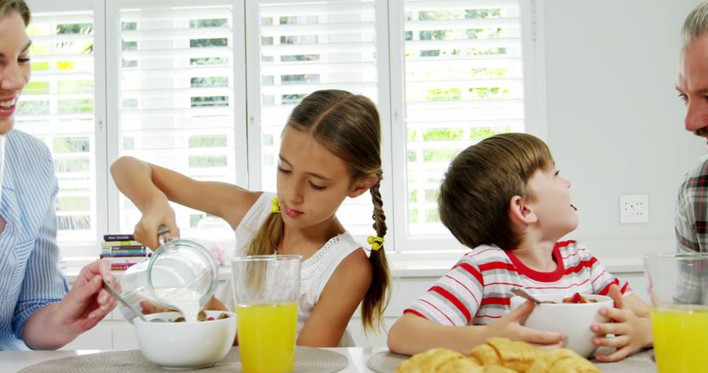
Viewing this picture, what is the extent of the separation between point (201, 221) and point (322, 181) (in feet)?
5.69

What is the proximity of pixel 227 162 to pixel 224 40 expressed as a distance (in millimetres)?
537

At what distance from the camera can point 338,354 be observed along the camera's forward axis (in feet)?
3.58

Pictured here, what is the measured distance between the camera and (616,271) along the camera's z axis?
2.66 metres

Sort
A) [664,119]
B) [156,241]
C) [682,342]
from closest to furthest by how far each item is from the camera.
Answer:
1. [682,342]
2. [156,241]
3. [664,119]

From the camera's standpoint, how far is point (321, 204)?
1.56m

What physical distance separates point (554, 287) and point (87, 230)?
2.47m

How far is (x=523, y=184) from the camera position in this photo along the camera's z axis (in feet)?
4.37

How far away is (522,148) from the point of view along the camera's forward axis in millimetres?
1359

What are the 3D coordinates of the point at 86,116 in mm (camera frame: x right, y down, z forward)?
(-1153, -303, 3245)

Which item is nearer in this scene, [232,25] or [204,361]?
[204,361]

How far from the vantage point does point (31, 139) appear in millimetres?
1569

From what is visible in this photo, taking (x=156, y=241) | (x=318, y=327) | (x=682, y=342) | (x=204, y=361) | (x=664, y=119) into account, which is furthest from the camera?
(x=664, y=119)

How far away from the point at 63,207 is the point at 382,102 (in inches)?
57.0

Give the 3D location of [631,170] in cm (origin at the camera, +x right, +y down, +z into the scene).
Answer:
(116, -7, 301)

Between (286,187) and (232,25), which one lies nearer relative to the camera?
(286,187)

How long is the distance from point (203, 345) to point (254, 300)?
0.12 meters

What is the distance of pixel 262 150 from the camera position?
10.3 feet

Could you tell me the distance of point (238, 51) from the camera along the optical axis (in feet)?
10.4

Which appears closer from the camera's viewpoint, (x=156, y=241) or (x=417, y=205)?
(x=156, y=241)

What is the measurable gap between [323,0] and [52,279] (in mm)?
1984

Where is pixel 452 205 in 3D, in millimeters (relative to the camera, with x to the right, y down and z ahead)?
(188, 37, 1389)

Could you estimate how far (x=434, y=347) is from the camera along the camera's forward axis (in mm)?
1064
